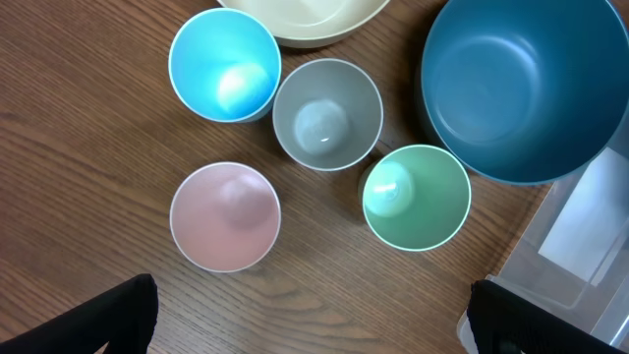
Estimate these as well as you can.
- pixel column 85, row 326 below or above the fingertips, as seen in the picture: below
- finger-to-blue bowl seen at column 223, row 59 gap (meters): 0.243
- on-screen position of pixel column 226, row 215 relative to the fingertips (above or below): above
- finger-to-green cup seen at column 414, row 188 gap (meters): 0.232
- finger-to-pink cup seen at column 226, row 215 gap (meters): 0.215
